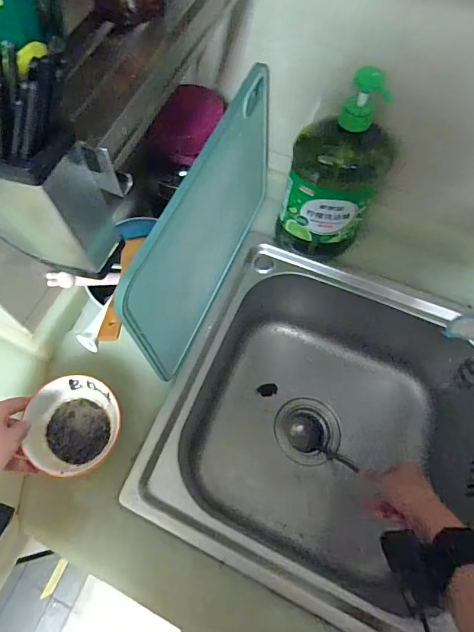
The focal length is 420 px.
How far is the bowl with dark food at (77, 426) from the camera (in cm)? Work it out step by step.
Edges: (71, 375), (71, 477)
True size ≈ 12.4 cm
Apparent size = 477 − 375 = 102 px
Depth = focal length × true size / apparent size = 420 × 12.4 / 102 = 51.1 cm
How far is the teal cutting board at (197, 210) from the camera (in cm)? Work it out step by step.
Edges: (268, 75), (132, 340)
True size ≈ 37.6 cm
Apparent size = √((268 − 132)² + (340 − 75)²) = 298 px
Depth = focal length × true size / apparent size = 420 × 37.6 / 298 = 53.0 cm
